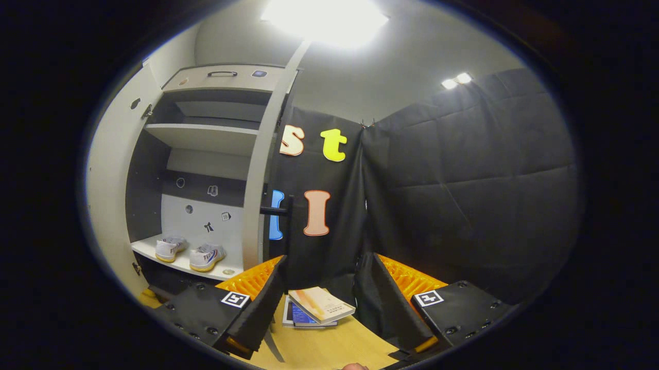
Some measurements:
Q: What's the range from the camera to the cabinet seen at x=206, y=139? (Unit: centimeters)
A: 40.3 cm
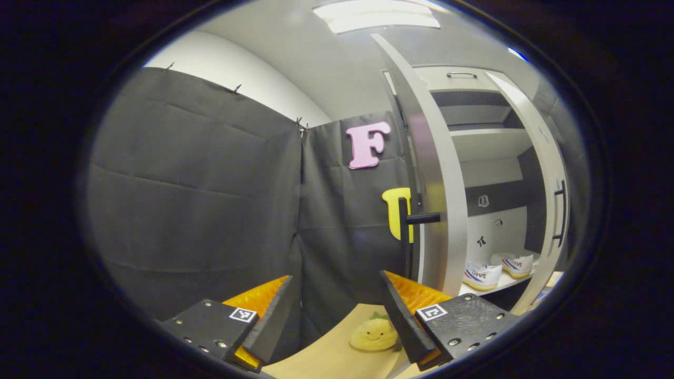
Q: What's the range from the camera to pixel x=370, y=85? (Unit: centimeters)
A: 179.7 cm
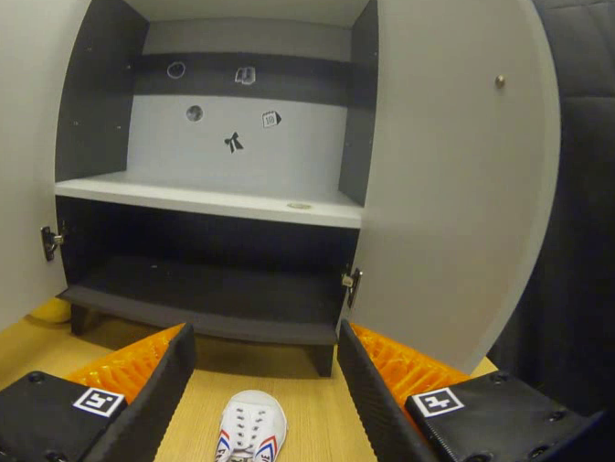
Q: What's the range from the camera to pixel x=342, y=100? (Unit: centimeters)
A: 56.9 cm
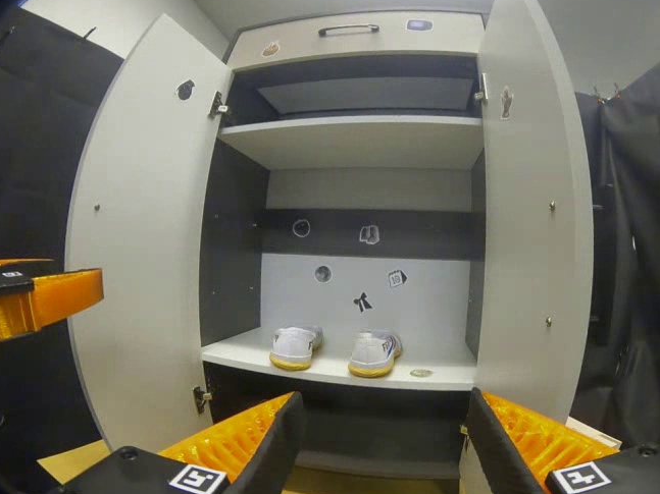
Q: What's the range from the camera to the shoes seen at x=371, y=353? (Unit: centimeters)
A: 44.1 cm
